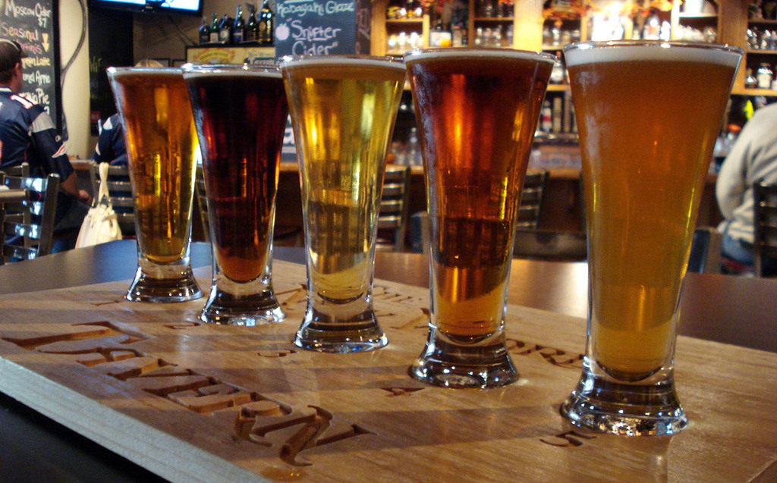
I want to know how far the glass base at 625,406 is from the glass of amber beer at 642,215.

7.6cm

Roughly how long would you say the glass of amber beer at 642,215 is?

15.3cm

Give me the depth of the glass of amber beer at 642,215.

42.7cm

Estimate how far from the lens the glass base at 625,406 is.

43.2cm

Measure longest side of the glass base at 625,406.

4.8cm

